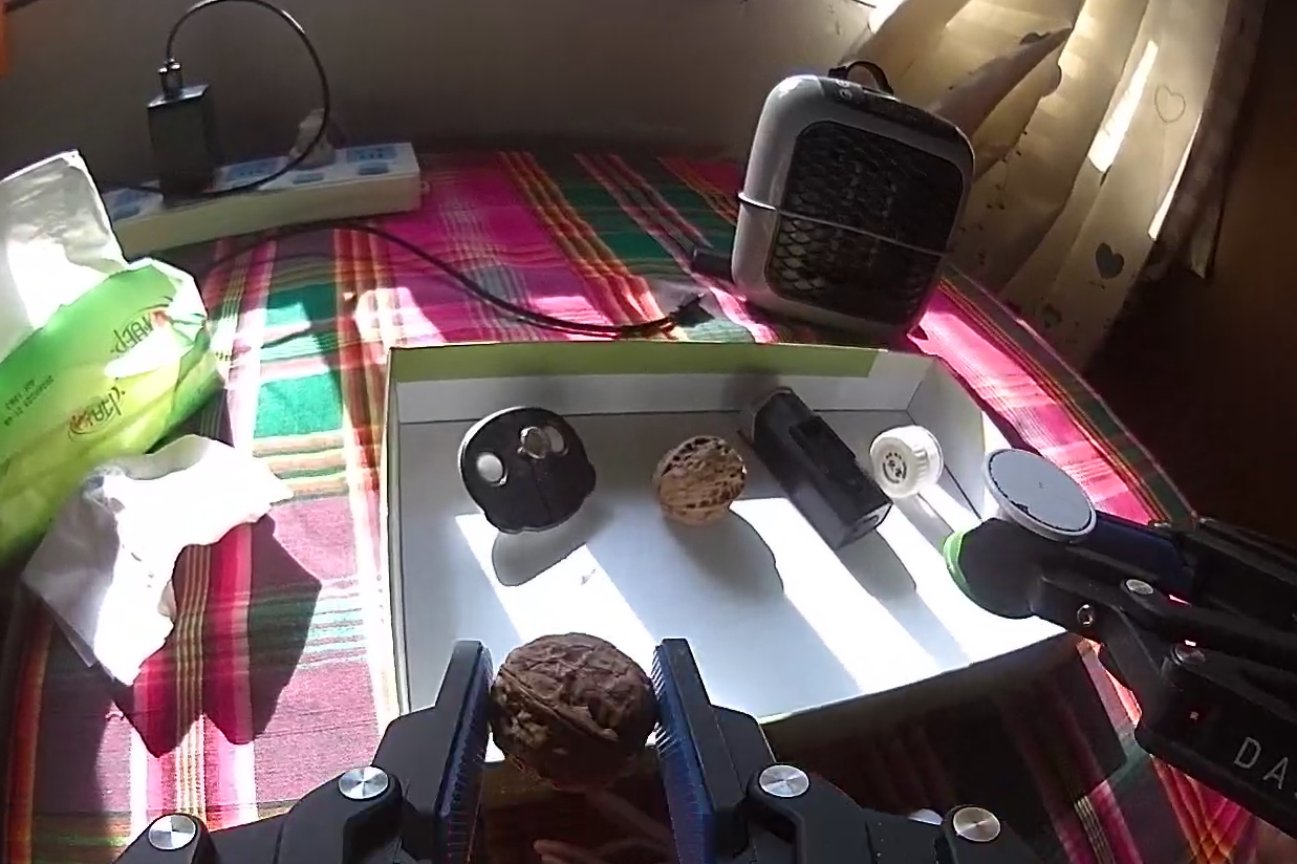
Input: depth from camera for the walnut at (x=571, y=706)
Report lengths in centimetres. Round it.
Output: 10
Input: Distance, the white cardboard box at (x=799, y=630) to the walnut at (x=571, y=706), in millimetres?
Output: 117
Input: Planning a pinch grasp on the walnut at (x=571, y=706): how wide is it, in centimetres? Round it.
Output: 3
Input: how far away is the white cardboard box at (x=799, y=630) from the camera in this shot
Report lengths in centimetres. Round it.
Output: 19
